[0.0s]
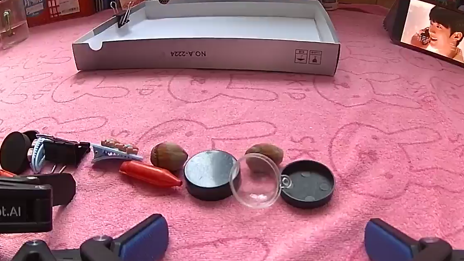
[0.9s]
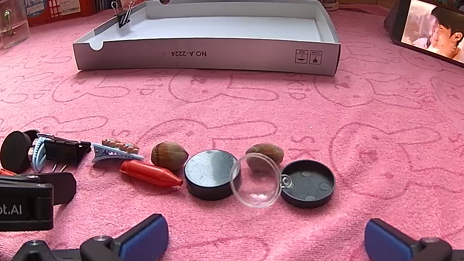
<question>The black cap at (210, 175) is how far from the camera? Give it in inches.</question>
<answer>7.0 inches</answer>
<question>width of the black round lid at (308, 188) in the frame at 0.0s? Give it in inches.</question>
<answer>1.2 inches</answer>
